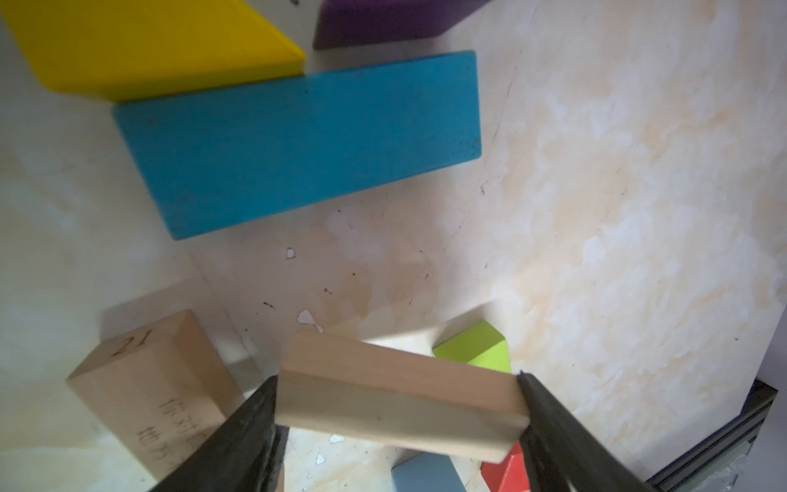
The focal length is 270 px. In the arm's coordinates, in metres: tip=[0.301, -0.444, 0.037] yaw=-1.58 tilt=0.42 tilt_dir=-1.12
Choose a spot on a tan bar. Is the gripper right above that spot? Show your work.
Tan bar: pixel (396, 408)
Going straight down, the gripper lands at: (396, 391)
Offset right in the image ≈ -0.007 m
Offset up in the image ≈ 0.012 m (measured in the arm's xy plane; from this camera angle, the point appears below the landing spot)
Image right, in the arm's axes = (cos(yaw), sin(yaw)) = (cos(-1.58), sin(-1.58)) = (-0.009, -1.000)
Image up, in the arm's axes = (-sin(yaw), cos(yaw)) = (1.000, -0.009)
Move = offset right × image right + offset up × image up = -0.007 × (-0.009, -1.000) + 0.012 × (1.000, -0.009) = (0.012, 0.007) m
Goal = tip + move = (0.301, -0.444) + (0.012, 0.007) = (0.313, -0.437) m
Length of the move = √(0.012² + 0.007²) = 0.014 m
Lined up (within 0.02 m)? 0.014 < 0.02, so yes
